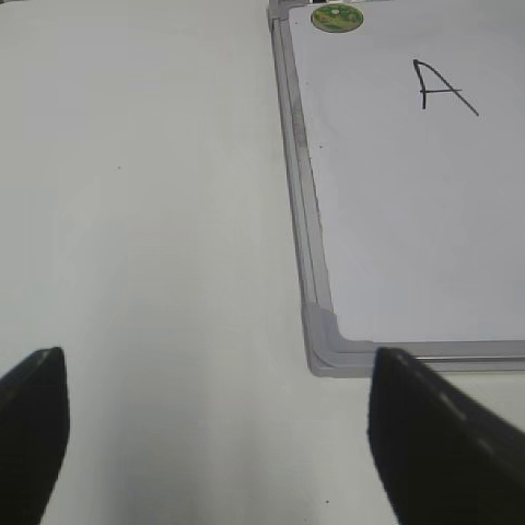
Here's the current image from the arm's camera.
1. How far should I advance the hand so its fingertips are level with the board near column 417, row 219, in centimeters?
30.4
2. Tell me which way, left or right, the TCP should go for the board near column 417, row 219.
right
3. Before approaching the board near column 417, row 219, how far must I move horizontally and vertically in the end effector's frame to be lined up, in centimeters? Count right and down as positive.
16.7, 5.7
